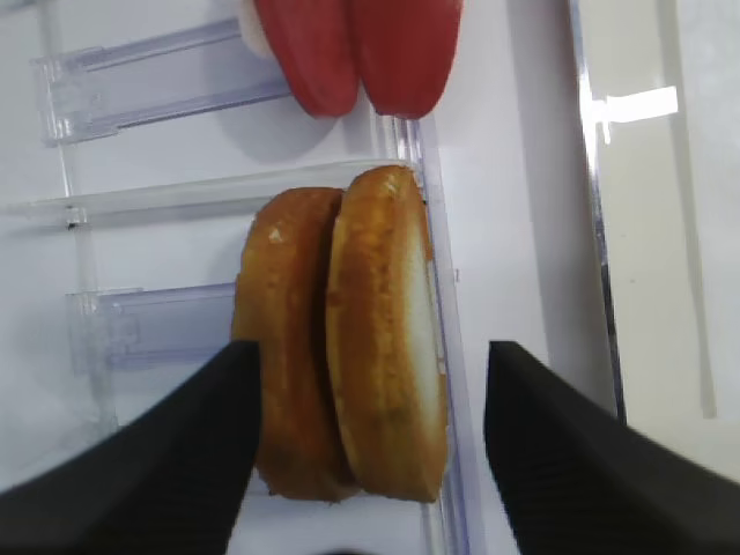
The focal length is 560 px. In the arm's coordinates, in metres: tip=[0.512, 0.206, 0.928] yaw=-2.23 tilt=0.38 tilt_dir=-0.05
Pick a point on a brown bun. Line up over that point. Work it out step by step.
Brown bun: pixel (386, 364)
Going straight down, the gripper lands at: (383, 371)
Error right in the image ≈ 0.001 m
Error up in the image ≈ 0.001 m
Image right, in the arm's axes = (cos(yaw), sin(yaw)) = (cos(-2.23), sin(-2.23)) = (-0.612, -0.790)
Image up, in the arm's axes = (-sin(yaw), cos(yaw)) = (0.790, -0.612)
Move = error right × image right + error up × image up = 0.001 × (-0.612, -0.790) + 0.001 × (0.790, -0.612) = (0.000, -0.001) m
Goal = tip + move = (0.512, 0.206) + (0.000, -0.001) = (0.512, 0.205) m
Length of the move = √(0.000² + (-0.001)²) = 0.001 m
Lined up before moving (within 0.02 m)? 0.001 < 0.02, so yes
